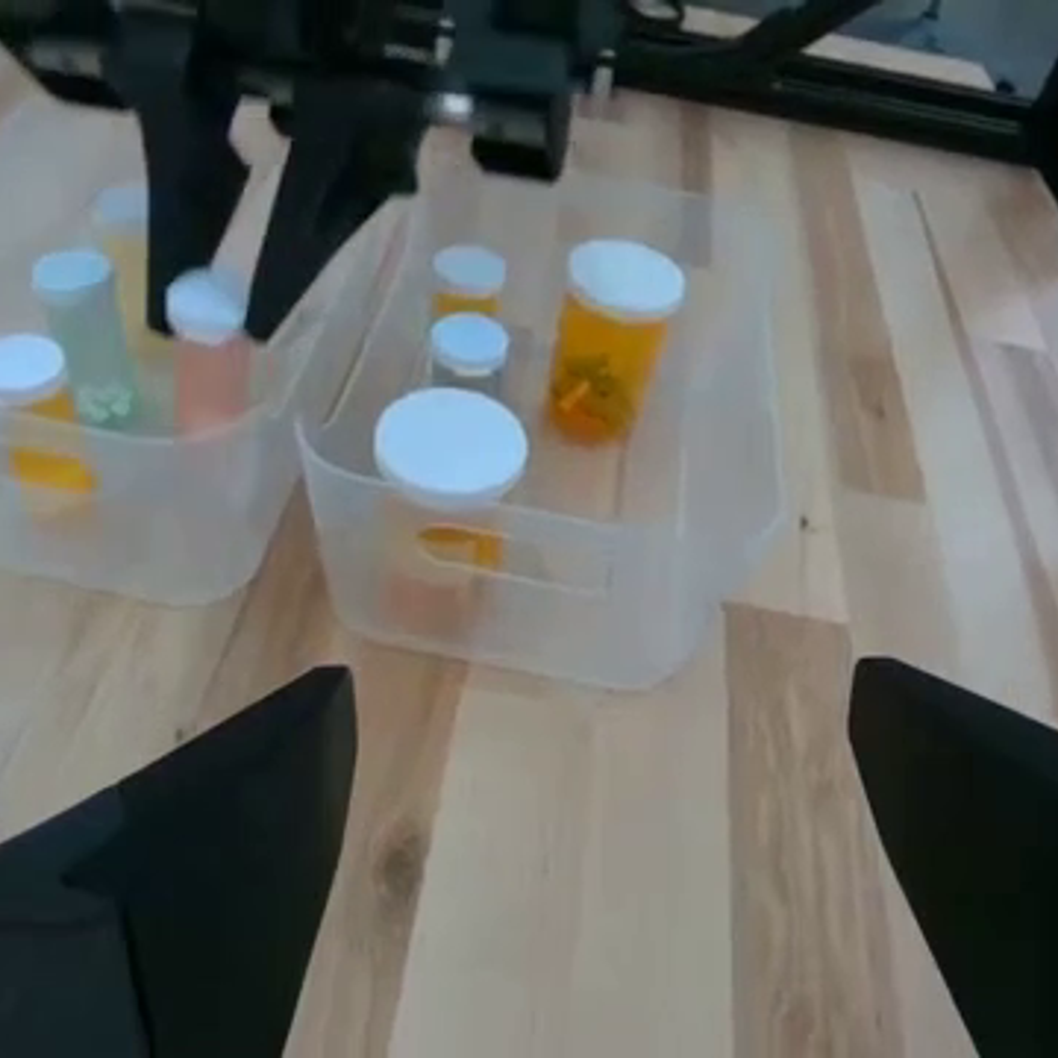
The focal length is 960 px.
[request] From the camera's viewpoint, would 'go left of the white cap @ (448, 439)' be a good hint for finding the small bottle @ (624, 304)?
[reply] No.
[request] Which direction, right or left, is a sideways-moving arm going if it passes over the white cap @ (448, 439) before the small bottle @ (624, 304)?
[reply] Right.
